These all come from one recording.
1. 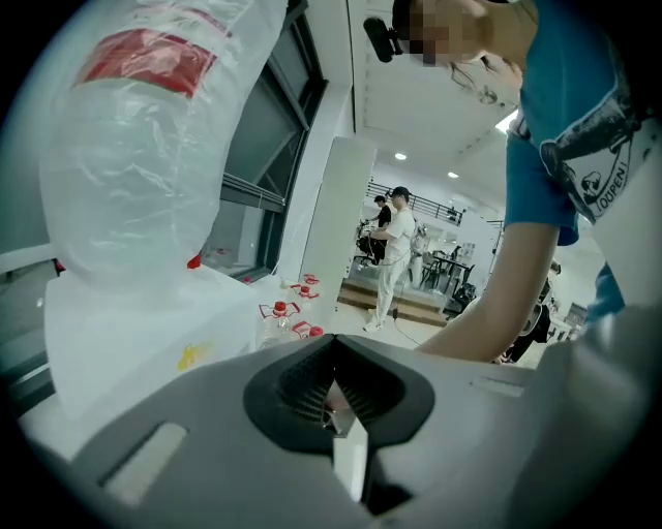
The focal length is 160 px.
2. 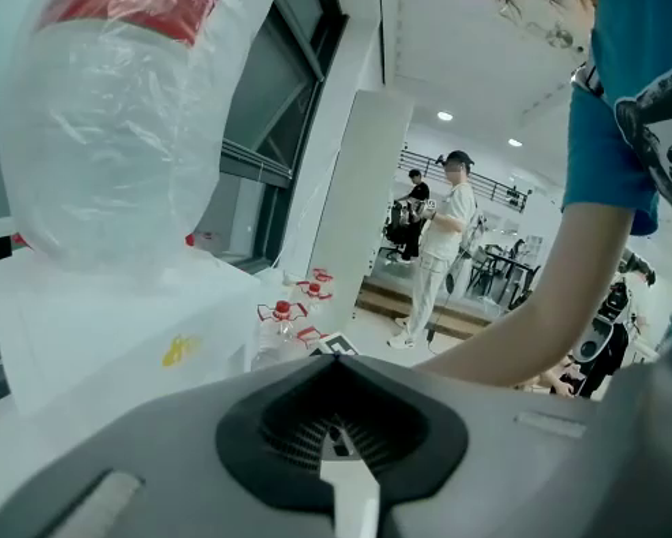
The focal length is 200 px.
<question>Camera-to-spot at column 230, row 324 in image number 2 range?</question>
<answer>Roughly 24.3 centimetres.</answer>
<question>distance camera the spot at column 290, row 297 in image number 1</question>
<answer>Roughly 104.3 centimetres.</answer>
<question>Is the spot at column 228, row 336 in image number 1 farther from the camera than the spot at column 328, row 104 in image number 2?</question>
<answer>Nope.</answer>
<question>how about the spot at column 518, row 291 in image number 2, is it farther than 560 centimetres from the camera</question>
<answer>Nope.</answer>
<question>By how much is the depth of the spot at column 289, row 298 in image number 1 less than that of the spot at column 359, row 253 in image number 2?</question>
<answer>38.7 centimetres.</answer>
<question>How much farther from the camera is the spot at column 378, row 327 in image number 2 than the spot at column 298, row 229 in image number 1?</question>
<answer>65.6 centimetres.</answer>
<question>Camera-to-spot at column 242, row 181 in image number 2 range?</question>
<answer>Roughly 125.6 centimetres.</answer>
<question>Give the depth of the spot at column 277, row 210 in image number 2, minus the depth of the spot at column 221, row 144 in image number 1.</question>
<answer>130.5 centimetres.</answer>
